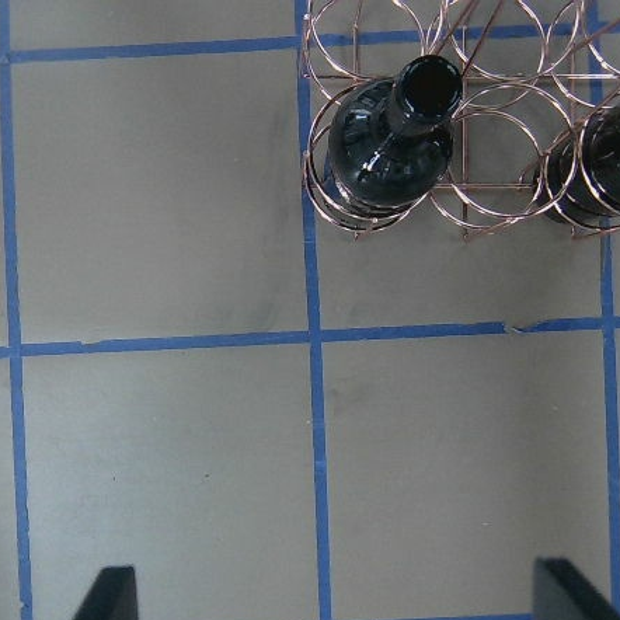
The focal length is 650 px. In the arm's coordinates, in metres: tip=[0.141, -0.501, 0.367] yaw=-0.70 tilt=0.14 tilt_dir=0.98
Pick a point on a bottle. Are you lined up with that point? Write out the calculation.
Bottle: pixel (378, 181)
Spot straight below the gripper: (306, 428)
Gap right in the image ≈ 0.038 m
Gap up in the image ≈ 0.152 m
Image right, in the arm's axes = (cos(yaw), sin(yaw)) = (cos(-0.70), sin(-0.70)) = (0.765, -0.644)
Image up, in the arm's axes = (-sin(yaw), cos(yaw)) = (0.644, 0.765)
Move = gap right × image right + gap up × image up = 0.038 × (0.765, -0.644) + 0.152 × (0.644, 0.765) = (0.127, 0.092) m
Goal = tip + move = (0.141, -0.501) + (0.127, 0.092) = (0.268, -0.409) m
Distance to move = √(0.127² + 0.092²) = 0.157 m
Lined up (within 0.02 m)? 0.157 ≥ 0.02, so no
